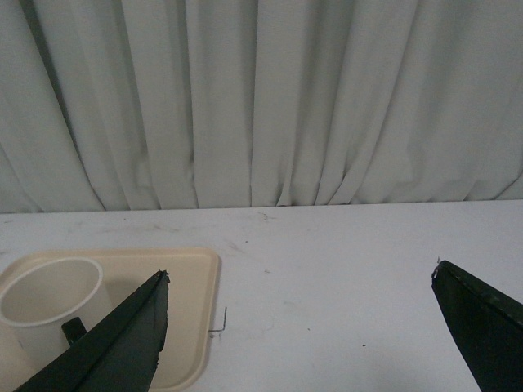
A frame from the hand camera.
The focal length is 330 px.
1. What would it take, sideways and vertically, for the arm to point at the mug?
Translate 0.237 m to the left and 0.203 m down.
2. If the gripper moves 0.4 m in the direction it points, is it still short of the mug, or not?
no
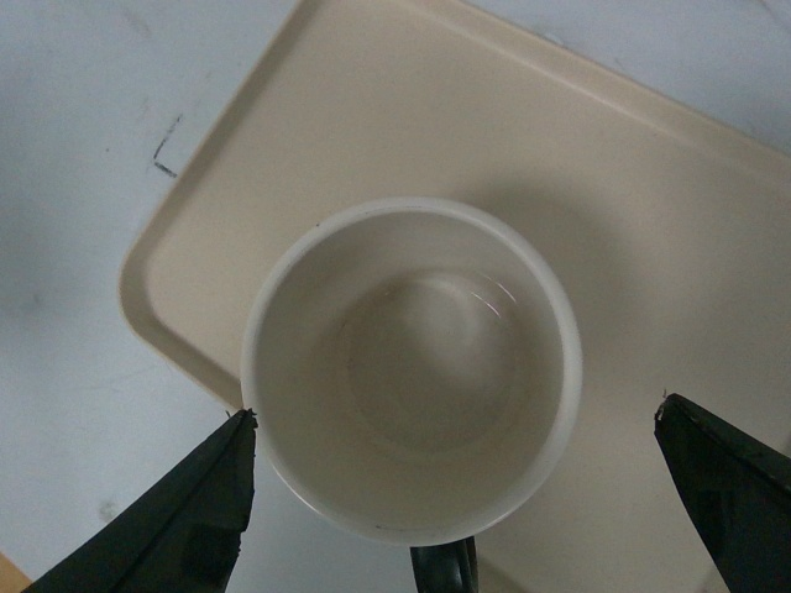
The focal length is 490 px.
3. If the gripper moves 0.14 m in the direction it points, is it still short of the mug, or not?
no
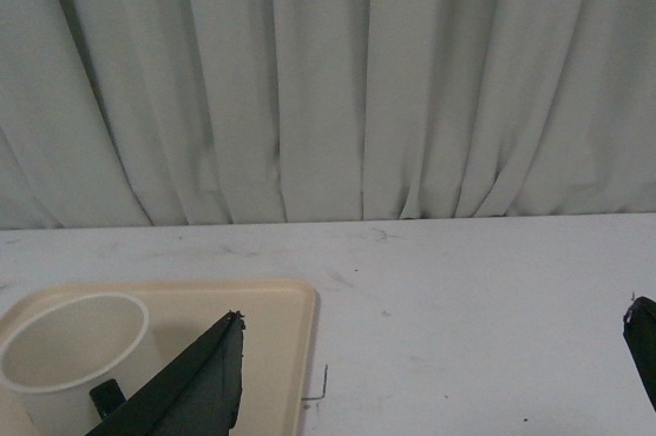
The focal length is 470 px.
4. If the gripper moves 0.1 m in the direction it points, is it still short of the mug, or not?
yes
